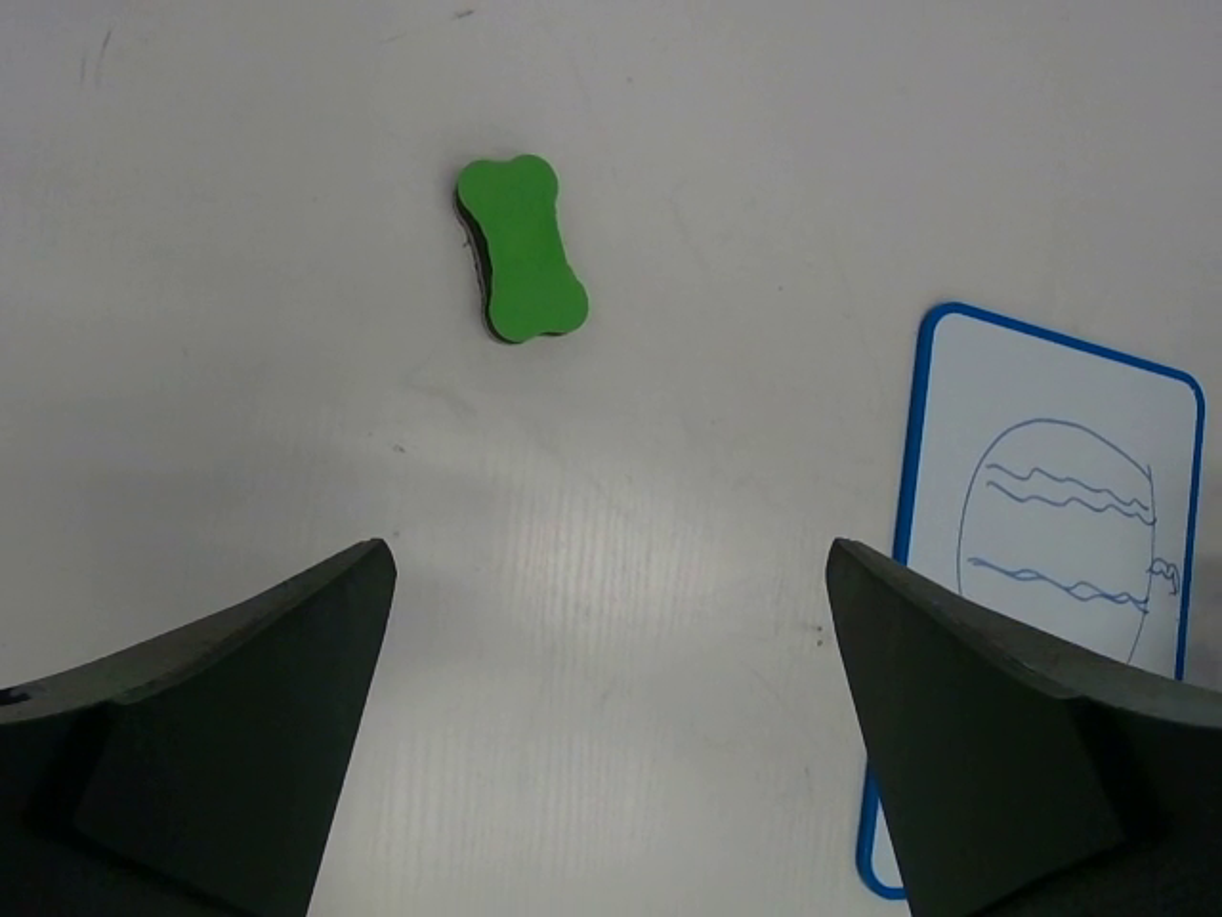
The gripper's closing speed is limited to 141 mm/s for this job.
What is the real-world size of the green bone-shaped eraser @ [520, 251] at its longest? About 7.1 centimetres.
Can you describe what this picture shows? Two dark gripper fingers reach over a pale surface holding a green bone-shaped eraser and a blue-framed whiteboard with a rounded, wavy-lined drawing on it.
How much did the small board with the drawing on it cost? Can't tell from the photo.
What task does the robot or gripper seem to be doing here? It seems to be getting ready to pick up the eraser, perhaps to wipe the drawing off the small whiteboard.
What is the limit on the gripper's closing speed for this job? The closing speed is limited to 141 mm/s.
